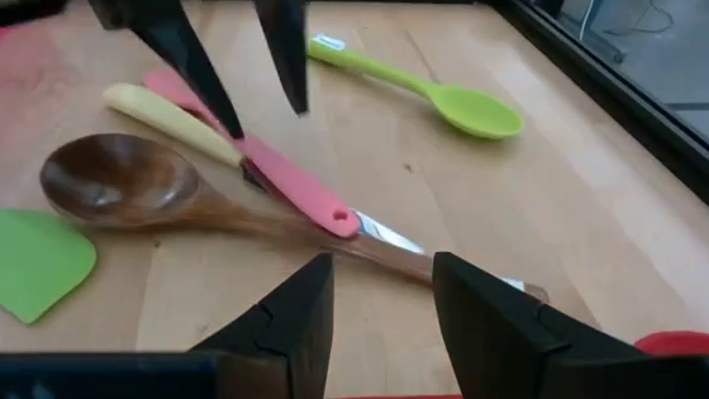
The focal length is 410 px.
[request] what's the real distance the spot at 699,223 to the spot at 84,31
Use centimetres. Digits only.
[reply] 44.3
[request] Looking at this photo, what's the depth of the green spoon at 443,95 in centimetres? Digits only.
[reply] 27.6
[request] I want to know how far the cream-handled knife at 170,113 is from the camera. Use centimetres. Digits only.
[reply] 24.2
